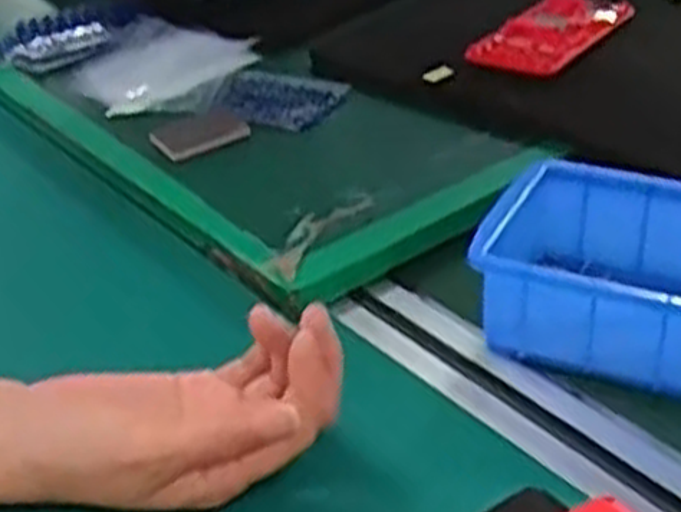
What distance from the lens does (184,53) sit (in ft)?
2.556

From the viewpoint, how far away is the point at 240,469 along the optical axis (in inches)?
17.04

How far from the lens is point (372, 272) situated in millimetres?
567

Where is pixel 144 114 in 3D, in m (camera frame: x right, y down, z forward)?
(-0.122, -0.088, 0.708)

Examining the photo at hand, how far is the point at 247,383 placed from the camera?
46.6 centimetres

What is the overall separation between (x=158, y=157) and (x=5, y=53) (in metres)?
0.207

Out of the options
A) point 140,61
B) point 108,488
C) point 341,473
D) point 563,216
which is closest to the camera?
point 108,488

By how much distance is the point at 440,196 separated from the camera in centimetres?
59.5

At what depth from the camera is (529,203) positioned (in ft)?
1.798

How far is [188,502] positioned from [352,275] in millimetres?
164

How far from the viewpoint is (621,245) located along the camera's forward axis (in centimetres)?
55.5

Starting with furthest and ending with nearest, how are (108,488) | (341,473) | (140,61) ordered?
(140,61)
(341,473)
(108,488)

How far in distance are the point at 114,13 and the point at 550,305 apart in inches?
19.79

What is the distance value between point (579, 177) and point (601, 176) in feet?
0.033

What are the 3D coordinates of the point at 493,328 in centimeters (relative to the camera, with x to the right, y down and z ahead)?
(6.8, 3.2, 50.2)

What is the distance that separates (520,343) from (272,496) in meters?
0.131

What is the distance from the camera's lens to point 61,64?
78.1cm

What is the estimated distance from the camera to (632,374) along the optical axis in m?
0.486

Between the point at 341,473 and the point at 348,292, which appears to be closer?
the point at 341,473

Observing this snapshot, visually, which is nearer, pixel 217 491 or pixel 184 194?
pixel 217 491

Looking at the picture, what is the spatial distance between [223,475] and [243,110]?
316mm

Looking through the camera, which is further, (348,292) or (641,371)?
(348,292)

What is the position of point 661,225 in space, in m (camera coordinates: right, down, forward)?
(0.154, -0.015, 0.542)
